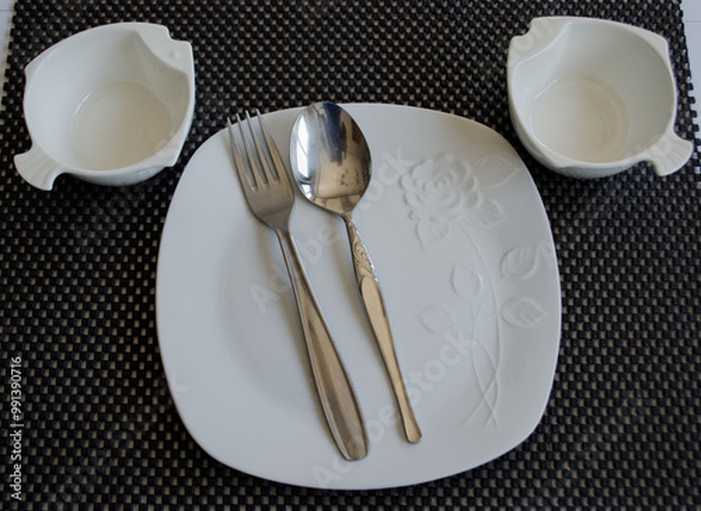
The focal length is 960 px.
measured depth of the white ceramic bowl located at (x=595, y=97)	52.7 cm
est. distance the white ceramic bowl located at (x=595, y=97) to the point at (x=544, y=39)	4.6 cm
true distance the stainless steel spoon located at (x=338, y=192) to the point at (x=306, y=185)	1.7 cm
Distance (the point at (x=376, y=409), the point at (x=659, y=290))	16.4 cm
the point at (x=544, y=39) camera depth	50.7 cm
